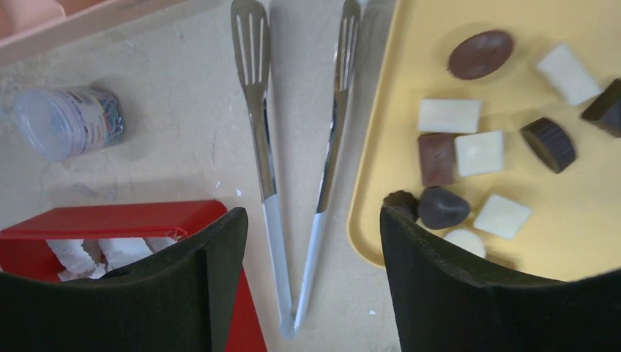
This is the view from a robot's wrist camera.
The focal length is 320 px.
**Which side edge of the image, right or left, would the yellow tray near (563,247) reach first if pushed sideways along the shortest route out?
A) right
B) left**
A

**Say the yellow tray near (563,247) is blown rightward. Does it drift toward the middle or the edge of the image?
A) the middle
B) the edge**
B

